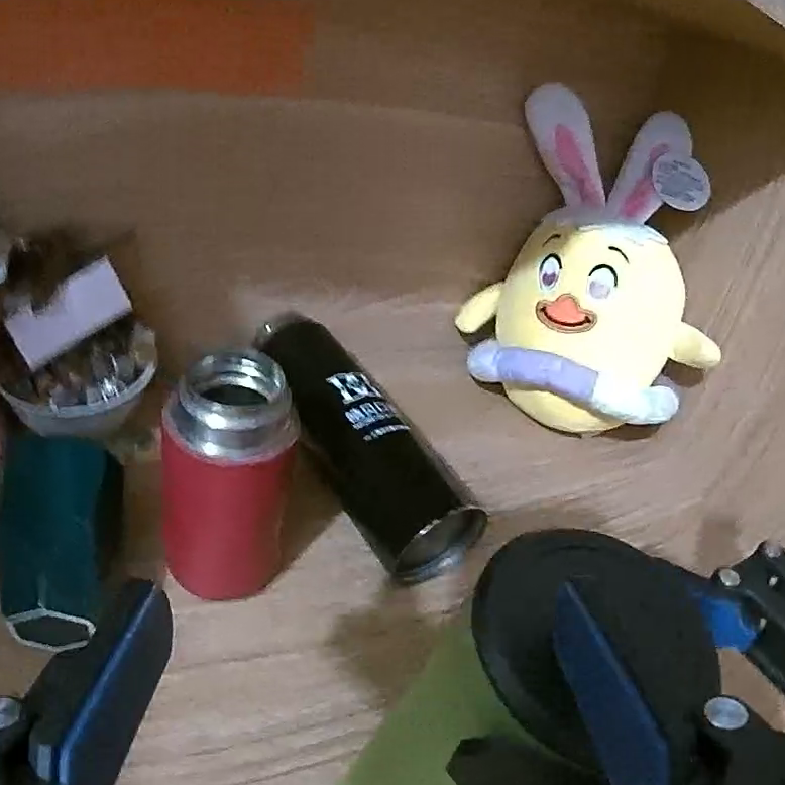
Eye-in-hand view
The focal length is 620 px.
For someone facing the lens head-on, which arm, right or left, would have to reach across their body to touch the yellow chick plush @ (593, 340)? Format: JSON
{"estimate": "right"}

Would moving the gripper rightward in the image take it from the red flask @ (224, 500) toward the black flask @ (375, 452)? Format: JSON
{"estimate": "yes"}

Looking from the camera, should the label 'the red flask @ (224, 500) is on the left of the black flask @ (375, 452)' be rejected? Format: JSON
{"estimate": "no"}

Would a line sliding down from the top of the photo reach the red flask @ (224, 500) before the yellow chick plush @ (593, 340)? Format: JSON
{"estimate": "no"}

